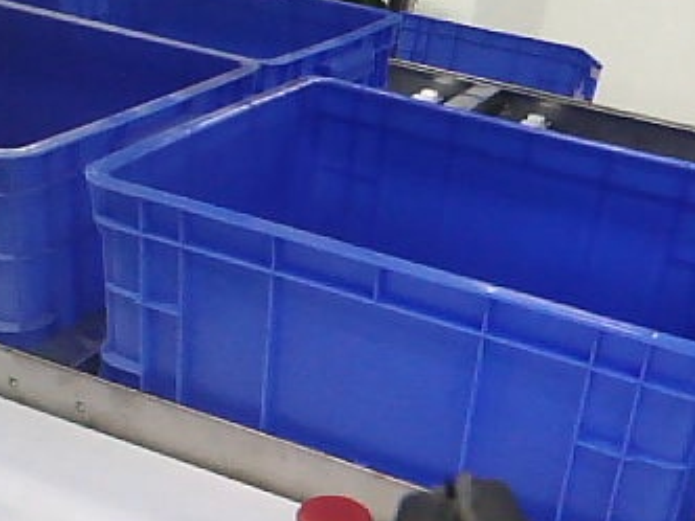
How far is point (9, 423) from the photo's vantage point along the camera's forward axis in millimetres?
725

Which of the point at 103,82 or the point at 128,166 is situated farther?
the point at 103,82

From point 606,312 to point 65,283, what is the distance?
0.436 meters

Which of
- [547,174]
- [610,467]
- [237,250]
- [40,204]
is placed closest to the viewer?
[610,467]

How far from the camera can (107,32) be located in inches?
39.61

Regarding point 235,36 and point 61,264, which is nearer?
point 61,264

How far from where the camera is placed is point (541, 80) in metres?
2.111

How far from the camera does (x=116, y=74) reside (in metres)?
1.015

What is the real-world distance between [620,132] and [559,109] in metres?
0.099

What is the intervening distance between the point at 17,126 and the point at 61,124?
5.6 cm

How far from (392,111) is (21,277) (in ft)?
1.110

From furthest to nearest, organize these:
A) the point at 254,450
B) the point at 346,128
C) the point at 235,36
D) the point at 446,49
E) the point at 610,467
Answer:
the point at 446,49
the point at 235,36
the point at 346,128
the point at 254,450
the point at 610,467

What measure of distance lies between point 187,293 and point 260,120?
0.228 metres

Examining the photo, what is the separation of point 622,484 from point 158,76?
0.610 meters

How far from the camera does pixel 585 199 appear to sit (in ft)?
2.776

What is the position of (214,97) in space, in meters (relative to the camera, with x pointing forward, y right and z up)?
(0.880, -0.110, 0.136)

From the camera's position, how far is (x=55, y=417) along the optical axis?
743 mm

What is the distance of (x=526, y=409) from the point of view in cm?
59.3

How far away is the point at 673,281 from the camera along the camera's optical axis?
2.736 ft

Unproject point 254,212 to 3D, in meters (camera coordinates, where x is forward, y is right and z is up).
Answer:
(0.874, -0.077, 0.040)

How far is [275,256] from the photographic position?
2.069 feet

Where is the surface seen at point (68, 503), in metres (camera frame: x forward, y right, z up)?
(0.641, -0.168, -0.147)

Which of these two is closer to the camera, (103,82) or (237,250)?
(237,250)
